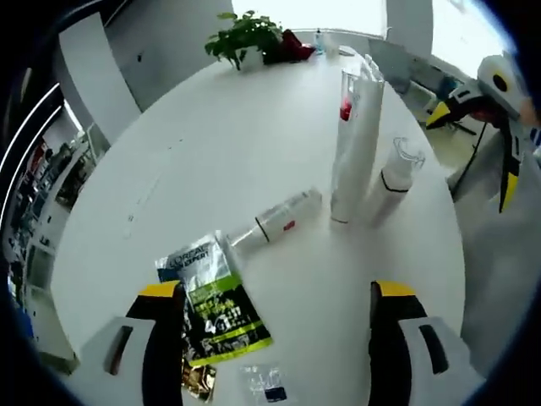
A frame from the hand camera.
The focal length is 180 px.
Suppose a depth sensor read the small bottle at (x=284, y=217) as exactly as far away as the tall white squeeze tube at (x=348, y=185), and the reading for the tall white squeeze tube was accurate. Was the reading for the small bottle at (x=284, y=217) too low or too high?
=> Too low.
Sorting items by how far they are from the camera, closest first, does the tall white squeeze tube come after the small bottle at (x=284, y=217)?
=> No.
